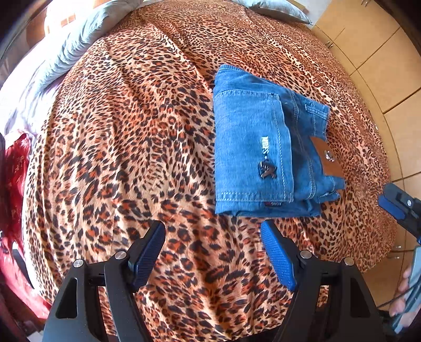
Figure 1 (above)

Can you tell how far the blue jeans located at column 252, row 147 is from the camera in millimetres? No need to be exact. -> 178 mm
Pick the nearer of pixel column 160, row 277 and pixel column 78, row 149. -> pixel column 160, row 277
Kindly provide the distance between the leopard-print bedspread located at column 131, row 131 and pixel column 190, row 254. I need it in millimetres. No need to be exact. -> 187 mm
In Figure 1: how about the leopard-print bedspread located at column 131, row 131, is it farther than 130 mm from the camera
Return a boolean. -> true
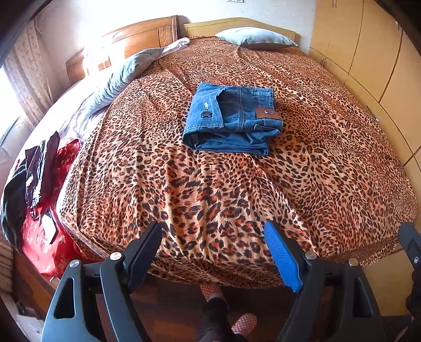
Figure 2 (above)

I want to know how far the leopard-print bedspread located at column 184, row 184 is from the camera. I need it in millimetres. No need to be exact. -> 334 mm
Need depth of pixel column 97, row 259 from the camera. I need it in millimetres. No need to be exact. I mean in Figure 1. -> 153 mm
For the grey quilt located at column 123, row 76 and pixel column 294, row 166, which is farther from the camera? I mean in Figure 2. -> the grey quilt located at column 123, row 76
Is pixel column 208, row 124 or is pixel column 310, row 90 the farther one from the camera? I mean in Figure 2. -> pixel column 310, row 90
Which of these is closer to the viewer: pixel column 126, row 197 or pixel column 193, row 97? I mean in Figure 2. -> pixel column 126, row 197
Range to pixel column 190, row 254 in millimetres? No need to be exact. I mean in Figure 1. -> 179 mm
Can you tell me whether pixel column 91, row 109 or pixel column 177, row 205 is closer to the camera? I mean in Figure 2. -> pixel column 177, row 205
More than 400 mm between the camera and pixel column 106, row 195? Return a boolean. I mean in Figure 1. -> false
